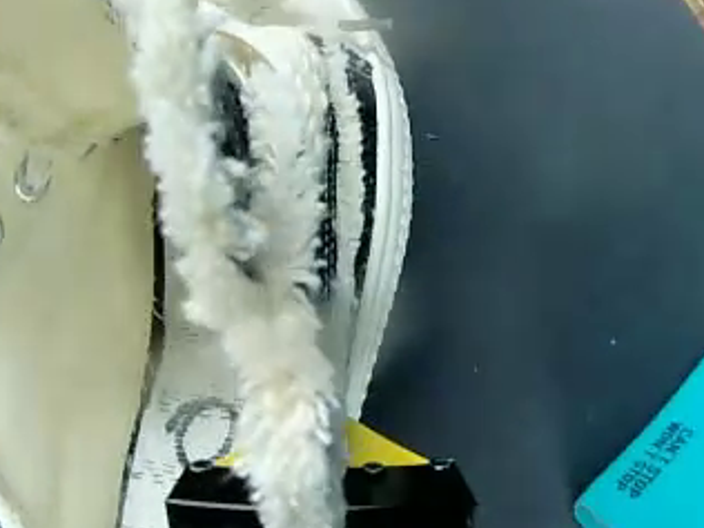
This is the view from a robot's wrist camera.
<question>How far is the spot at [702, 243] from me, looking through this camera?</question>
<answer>9.0 inches</answer>
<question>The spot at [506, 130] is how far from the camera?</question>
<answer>9.1 inches</answer>
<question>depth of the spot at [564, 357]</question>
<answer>8.6 inches</answer>
